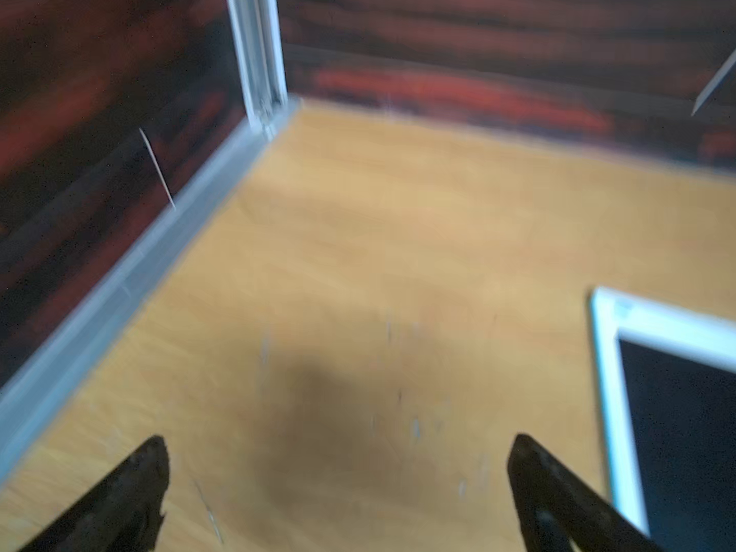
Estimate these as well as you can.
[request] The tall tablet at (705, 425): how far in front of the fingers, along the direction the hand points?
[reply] Along the gripper's pointing direction, the tall tablet at (705, 425) lies ahead of the fingertips by 66 mm.
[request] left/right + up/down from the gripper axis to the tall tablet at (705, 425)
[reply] The sideways and vertical offset from the gripper's axis to the tall tablet at (705, 425) is 207 mm to the right and 75 mm down.
